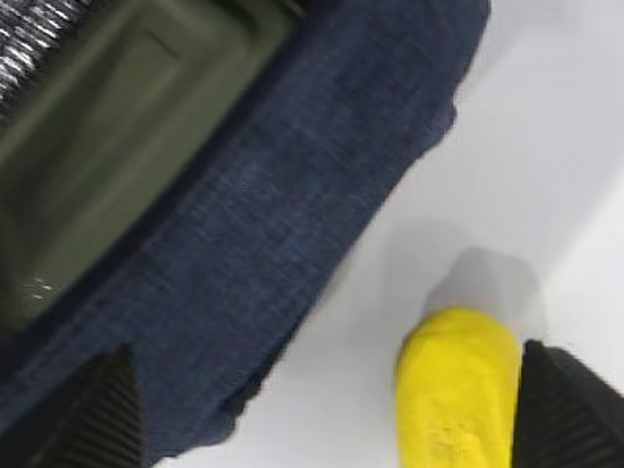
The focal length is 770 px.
Input: From where the camera stands, is the surface at (108,369) or the surface at (492,193) closer?
1. the surface at (492,193)
2. the surface at (108,369)
Output: 2
Input: Range to the surface at (120,419)?
1. 6.2 cm
2. 3.5 cm
3. 2.0 cm
4. 11.1 cm
Output: 4
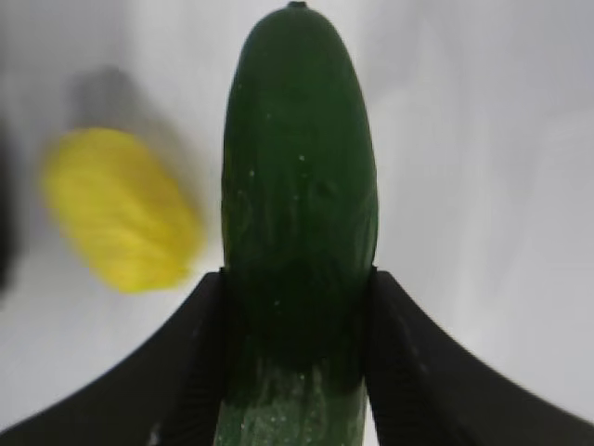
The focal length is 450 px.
Input: From where the camera stands, is the surface at (460,89) or the surface at (342,432) closer?
1. the surface at (342,432)
2. the surface at (460,89)
Output: 1
Input: Range to the surface at (302,253)?
1. 16.3 cm
2. 10.4 cm
Output: 2
